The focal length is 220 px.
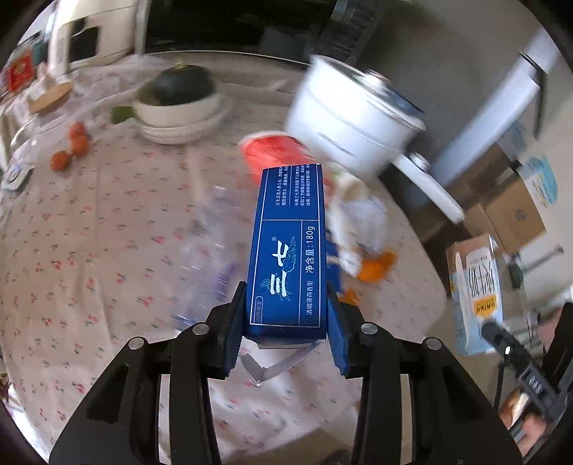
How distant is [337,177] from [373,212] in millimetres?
80

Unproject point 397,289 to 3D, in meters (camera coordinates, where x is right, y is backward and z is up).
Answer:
(0.186, -0.324, -0.092)

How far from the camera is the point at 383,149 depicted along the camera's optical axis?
345 mm

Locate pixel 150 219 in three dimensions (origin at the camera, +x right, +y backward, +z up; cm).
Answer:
(-17.7, -25.1, 2.0)

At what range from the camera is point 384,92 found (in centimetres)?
33.3

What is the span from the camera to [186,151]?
327 millimetres

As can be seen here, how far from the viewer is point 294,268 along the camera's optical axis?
0.363ft

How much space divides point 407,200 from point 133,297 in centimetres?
68.0

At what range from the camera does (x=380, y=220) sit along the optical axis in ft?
1.051

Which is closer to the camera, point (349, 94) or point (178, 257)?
point (178, 257)

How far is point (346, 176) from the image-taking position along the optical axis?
0.303 metres

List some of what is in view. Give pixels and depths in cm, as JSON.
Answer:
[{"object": "red cup", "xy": [276, 154], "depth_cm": 25.7}, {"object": "counter", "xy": [107, 229], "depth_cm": 21.9}, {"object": "blue box", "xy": [289, 247], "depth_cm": 11.6}]

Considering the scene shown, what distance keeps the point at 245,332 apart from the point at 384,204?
16.92 inches

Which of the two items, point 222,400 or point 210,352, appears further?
point 222,400

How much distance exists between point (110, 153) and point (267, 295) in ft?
1.214

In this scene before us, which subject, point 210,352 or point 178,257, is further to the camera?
point 178,257

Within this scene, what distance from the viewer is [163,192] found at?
0.276 metres

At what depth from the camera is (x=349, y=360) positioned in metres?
0.064
